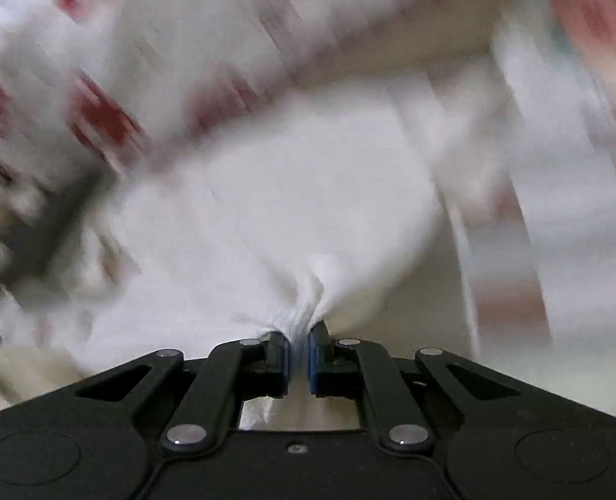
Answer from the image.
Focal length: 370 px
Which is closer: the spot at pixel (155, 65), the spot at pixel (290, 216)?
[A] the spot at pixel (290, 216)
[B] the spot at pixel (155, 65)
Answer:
A
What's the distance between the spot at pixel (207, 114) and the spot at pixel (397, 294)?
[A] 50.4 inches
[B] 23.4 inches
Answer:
B
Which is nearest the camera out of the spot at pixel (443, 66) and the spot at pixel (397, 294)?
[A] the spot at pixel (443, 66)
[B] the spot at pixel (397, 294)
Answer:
B
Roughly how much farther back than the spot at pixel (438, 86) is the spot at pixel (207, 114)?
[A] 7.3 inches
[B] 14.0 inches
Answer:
A
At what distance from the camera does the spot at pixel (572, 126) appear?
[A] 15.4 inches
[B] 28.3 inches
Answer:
A
